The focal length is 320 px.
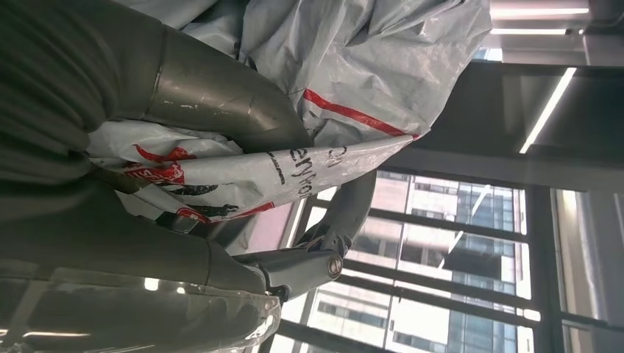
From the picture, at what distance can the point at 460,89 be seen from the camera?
1.226ft
